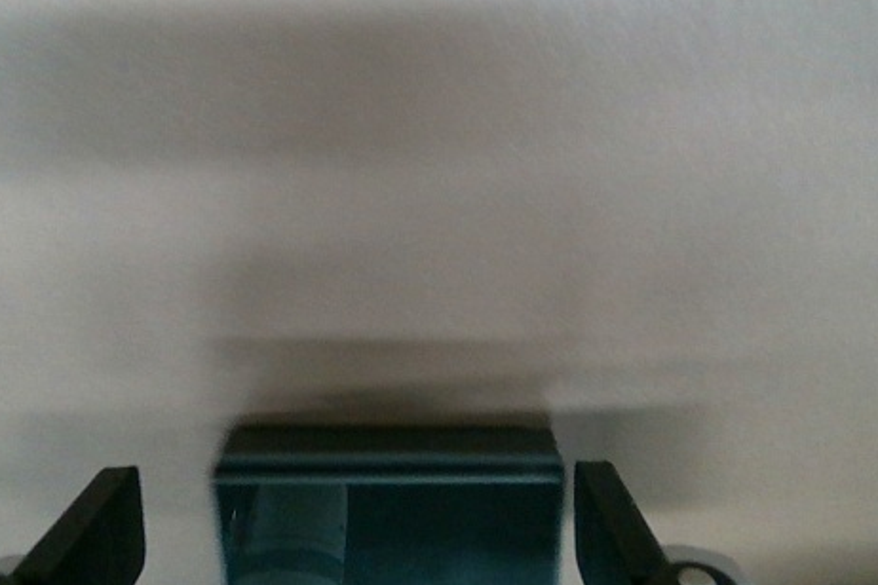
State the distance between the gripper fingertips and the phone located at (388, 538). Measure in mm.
17 millimetres

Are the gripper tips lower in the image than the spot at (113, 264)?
yes

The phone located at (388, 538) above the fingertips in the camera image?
no

